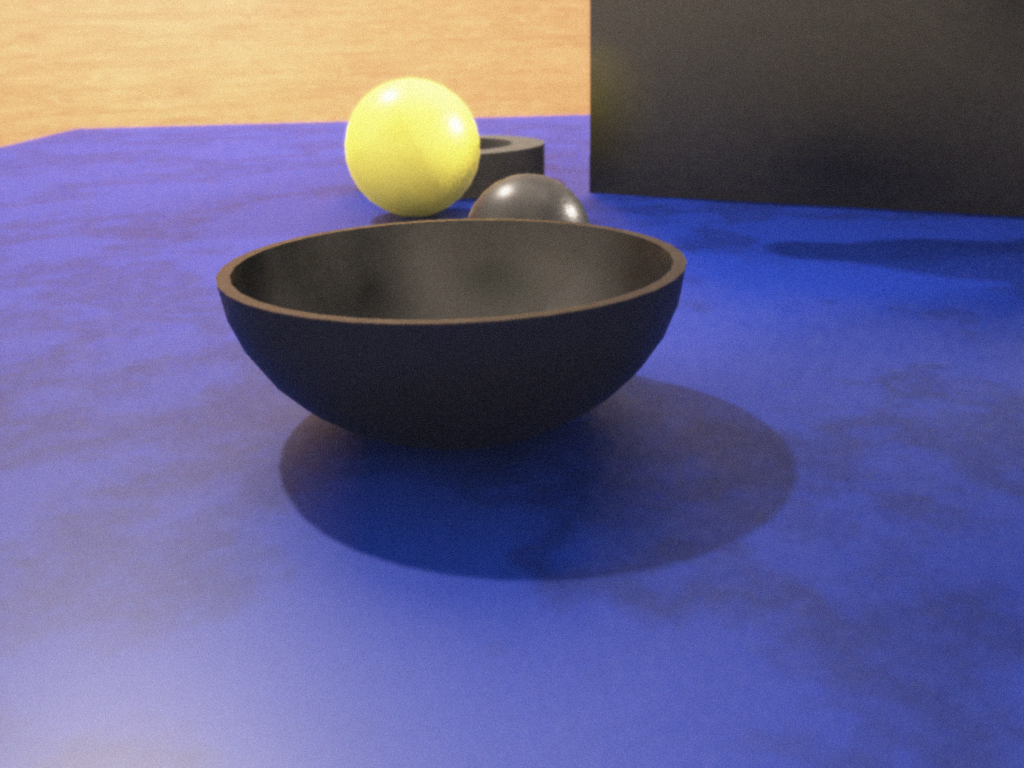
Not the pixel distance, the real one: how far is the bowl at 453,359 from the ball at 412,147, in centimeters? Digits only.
30
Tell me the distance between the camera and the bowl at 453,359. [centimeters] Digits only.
18
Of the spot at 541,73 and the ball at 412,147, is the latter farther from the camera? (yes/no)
no
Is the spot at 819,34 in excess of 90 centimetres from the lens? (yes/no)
no
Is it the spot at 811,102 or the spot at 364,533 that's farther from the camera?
spot at 811,102
